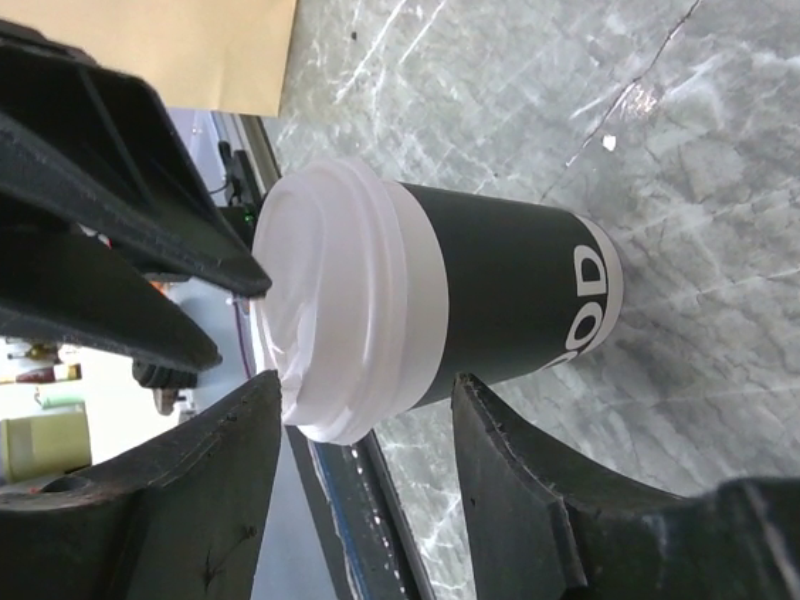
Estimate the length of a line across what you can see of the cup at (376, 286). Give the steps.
Actual size ≈ 12.6 cm
Edge pixels: (252, 334), (570, 213)
Size in the image = sqrt((570 - 252)^2 + (334 - 213)^2) = 340 px
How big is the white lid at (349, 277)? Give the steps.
Actual size ≈ 8.2 cm
Edge pixels: (349, 159), (349, 443)
Size in the image = 443 - 159 = 284 px
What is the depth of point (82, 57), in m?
0.164
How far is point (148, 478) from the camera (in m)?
0.077
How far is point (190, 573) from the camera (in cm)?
8.1
